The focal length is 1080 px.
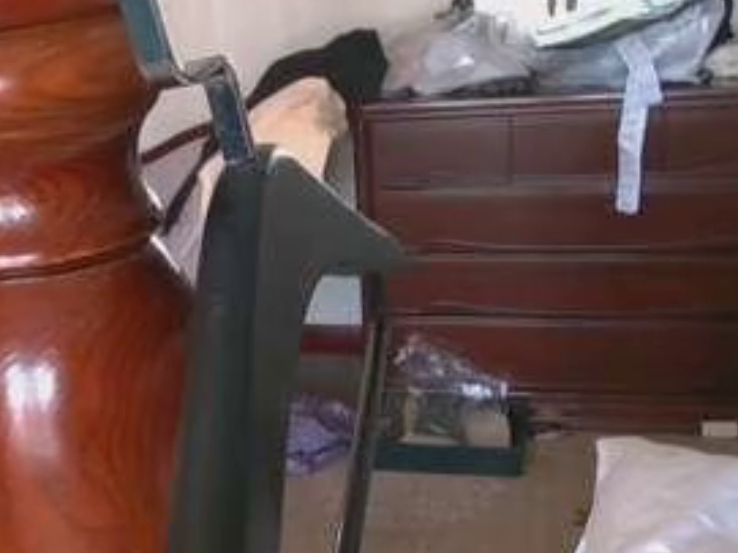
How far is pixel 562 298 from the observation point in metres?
2.936

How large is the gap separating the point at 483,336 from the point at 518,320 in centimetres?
10.5

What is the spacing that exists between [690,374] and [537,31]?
3.201 ft

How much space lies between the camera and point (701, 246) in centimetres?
283.9

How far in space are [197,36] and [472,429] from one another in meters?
1.478

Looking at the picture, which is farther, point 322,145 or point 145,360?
point 322,145

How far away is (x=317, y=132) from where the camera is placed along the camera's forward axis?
2627 mm

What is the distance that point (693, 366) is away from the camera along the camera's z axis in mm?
2938

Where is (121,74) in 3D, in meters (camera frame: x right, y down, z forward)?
(-0.055, -0.044, 0.235)

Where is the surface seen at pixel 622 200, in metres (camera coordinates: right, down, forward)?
(0.617, -0.184, 2.798)

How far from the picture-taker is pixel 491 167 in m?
2.856

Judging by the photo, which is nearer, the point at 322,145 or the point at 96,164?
the point at 96,164

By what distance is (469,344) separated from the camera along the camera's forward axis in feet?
9.895

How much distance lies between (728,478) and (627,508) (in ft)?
0.475

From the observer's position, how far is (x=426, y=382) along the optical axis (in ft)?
9.786

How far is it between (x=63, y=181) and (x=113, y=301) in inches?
1.23

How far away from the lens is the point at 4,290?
246 millimetres

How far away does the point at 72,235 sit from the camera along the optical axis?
24.5cm

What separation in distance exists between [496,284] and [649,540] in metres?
1.700

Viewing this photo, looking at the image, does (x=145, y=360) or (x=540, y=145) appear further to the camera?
(x=540, y=145)

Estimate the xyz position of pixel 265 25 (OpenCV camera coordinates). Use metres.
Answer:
(-0.322, -0.760, 3.321)
